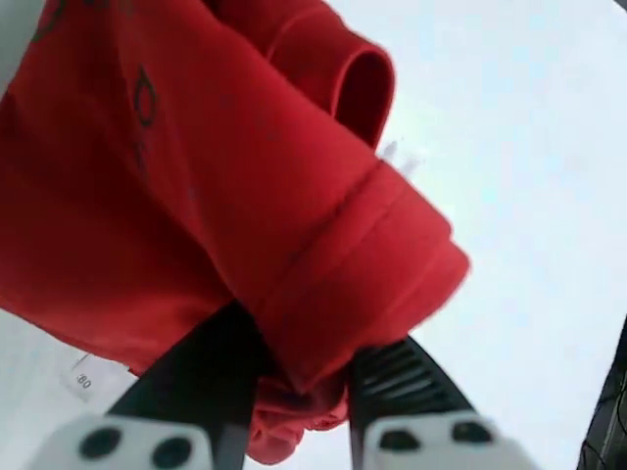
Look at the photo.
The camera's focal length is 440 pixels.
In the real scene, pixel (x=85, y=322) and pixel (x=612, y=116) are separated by 14.8 in, point to point.
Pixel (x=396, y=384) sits 3.5 in from the camera.
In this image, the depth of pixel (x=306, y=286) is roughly 3.8 in.
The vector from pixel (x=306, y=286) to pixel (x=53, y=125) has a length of 3.5 in.
